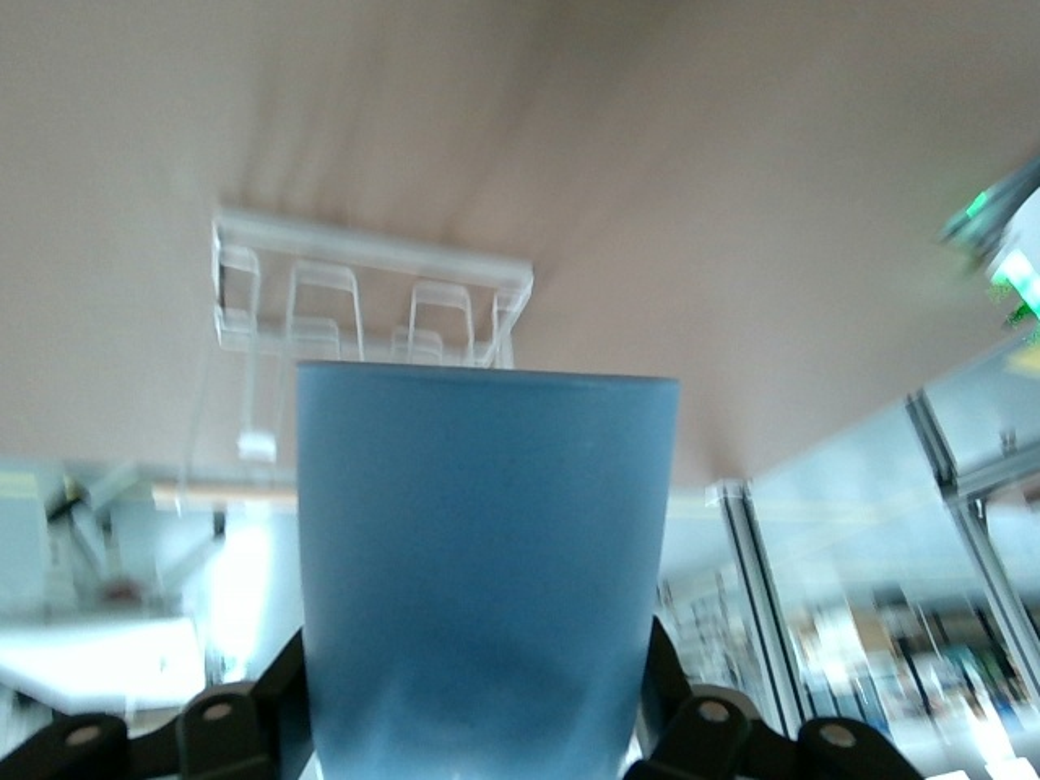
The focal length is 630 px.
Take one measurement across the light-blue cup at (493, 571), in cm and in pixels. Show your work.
Physical size ≈ 7.4 cm
Edge pixels: (303, 571), (658, 571)
Size in pixels = 658 - 303 = 355 px
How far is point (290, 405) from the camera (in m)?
0.632
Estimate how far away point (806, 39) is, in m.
0.350
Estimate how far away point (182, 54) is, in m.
0.317
